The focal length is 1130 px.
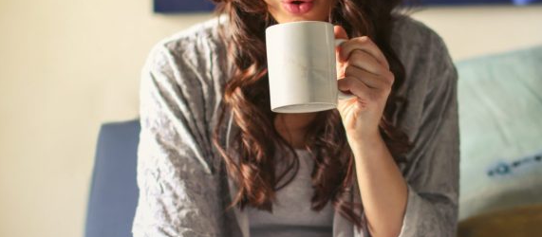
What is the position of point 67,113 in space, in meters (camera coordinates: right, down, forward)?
(-0.49, -0.01, 2.78)

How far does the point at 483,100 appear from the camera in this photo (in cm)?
228

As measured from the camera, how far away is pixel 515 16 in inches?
98.8

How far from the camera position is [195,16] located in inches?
106

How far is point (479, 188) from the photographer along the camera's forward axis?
2.16m

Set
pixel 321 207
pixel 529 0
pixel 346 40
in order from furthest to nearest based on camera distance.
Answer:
pixel 529 0 > pixel 321 207 > pixel 346 40

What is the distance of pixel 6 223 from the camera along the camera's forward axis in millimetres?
2834

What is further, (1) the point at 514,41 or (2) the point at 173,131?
(1) the point at 514,41

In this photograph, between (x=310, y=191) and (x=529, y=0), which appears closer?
(x=310, y=191)

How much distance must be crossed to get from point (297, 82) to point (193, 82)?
0.52 m

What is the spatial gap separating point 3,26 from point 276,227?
121 centimetres

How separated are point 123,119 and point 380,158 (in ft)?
3.82

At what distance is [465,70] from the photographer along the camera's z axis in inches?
92.5

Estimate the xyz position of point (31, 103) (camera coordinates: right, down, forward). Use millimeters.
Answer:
(-578, -35, 2792)

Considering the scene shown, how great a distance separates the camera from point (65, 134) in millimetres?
2783

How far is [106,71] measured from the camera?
2.74 m

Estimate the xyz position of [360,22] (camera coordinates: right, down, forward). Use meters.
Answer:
(0.14, -0.15, 1.80)

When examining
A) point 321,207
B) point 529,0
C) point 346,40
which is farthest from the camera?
point 529,0

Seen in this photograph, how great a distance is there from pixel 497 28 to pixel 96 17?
0.95 metres

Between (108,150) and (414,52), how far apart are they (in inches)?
31.1

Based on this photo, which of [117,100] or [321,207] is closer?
[321,207]

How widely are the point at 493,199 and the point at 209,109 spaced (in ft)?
2.01

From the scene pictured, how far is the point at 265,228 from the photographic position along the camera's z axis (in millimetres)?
1861
